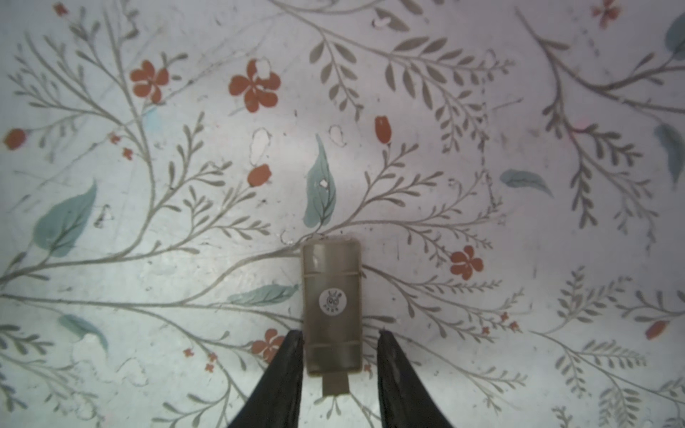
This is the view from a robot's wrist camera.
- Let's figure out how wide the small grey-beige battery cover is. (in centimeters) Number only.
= 2.3
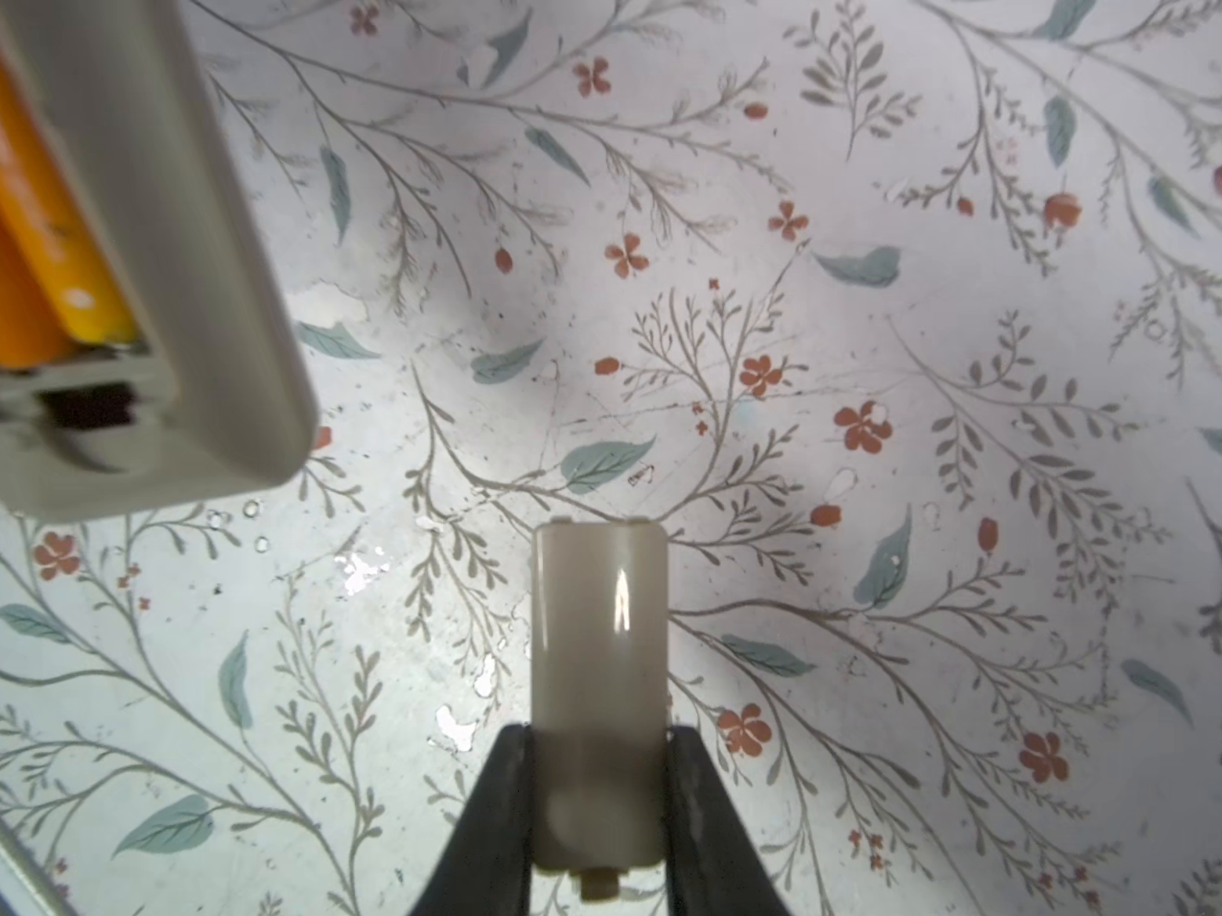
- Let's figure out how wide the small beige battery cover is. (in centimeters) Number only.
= 2.3
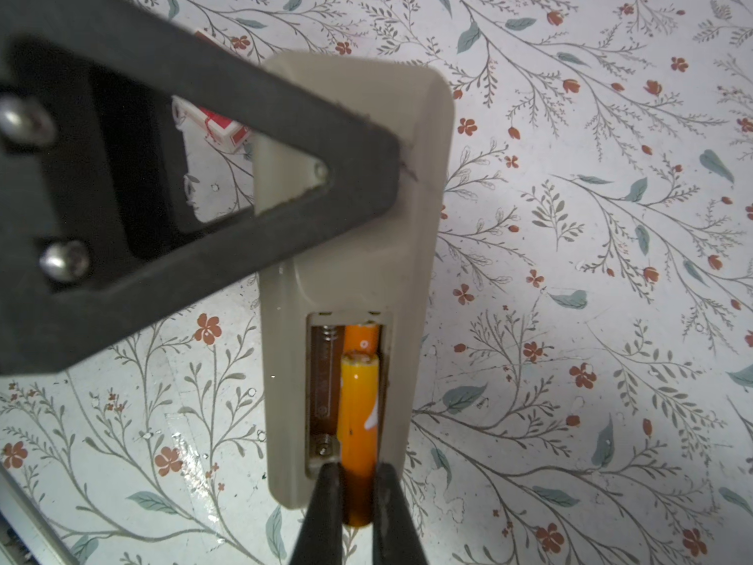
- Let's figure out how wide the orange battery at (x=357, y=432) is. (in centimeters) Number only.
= 1.1
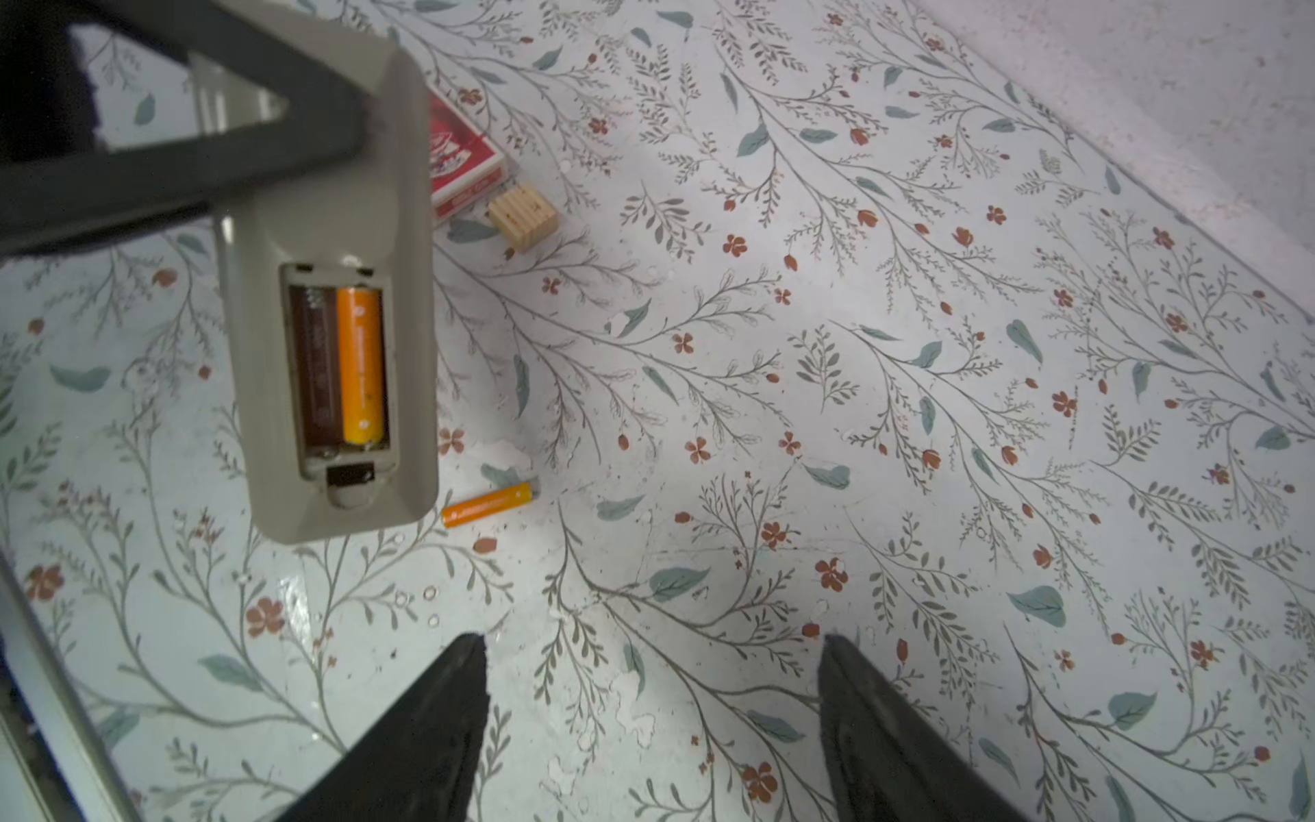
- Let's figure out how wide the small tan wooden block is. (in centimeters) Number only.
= 3.3
